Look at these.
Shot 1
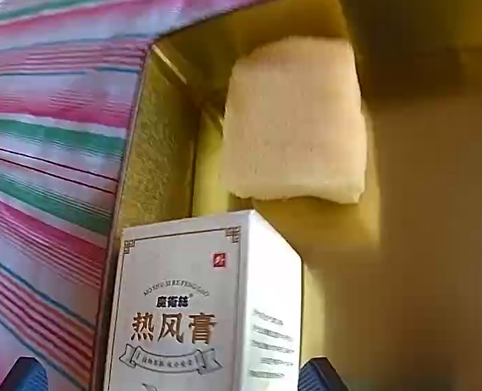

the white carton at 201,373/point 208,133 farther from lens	point 208,133
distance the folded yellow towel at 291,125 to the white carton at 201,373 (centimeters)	9
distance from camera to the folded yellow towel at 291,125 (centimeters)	16
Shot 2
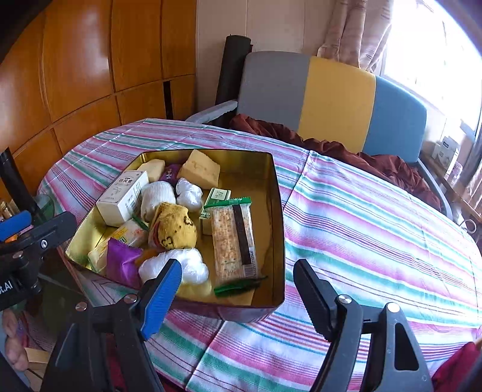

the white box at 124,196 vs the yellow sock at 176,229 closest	yellow sock
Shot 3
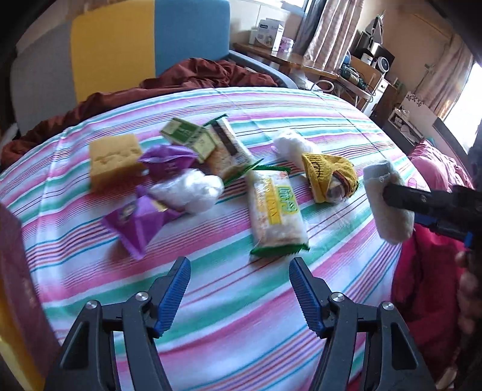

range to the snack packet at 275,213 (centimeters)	17
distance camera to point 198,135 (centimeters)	18
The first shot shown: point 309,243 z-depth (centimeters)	17
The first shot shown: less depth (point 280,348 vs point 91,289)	point 280,348
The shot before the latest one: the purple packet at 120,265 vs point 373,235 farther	point 373,235
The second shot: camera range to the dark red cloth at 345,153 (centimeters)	44
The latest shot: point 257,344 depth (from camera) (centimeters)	12
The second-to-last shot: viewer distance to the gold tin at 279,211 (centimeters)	24
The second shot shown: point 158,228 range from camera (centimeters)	20
